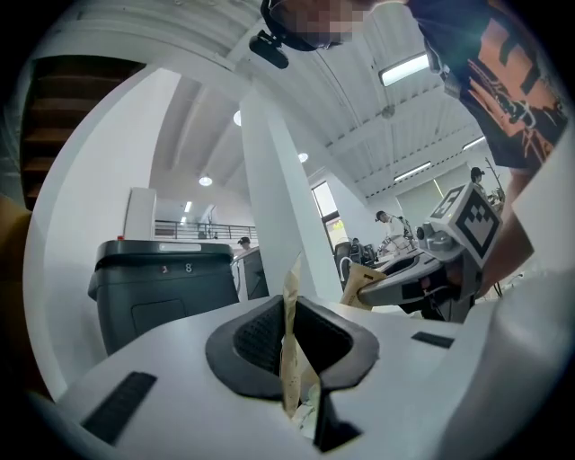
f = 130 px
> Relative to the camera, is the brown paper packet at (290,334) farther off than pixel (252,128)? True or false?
false
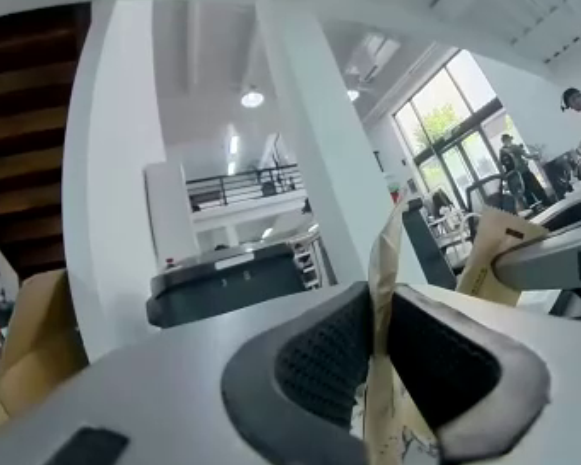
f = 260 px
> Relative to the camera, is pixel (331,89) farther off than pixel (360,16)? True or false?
false
